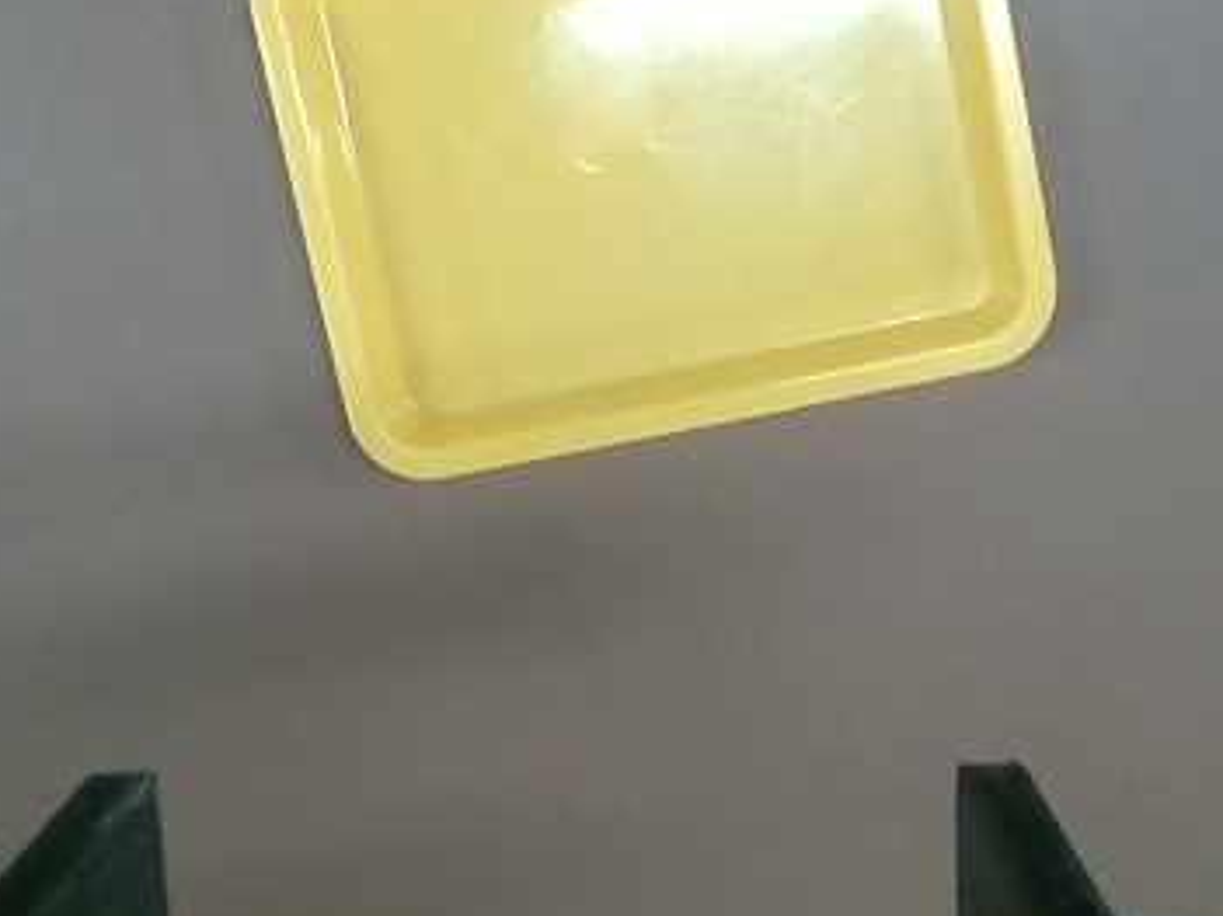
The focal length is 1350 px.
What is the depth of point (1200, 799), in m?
0.665
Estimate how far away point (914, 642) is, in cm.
66.0
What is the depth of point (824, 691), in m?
0.664
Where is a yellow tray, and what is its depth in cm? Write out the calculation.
Pixel: (653, 120)
Edge pixels: (301, 214), (1016, 60)
Span in the image = sqrt((1016 - 301)^2 + (214 - 60)^2) = 731 px
Real span: about 33.4 cm
Depth = focal length * real span / span in the image = 1350 * 33.4 / 731 = 61.7 cm
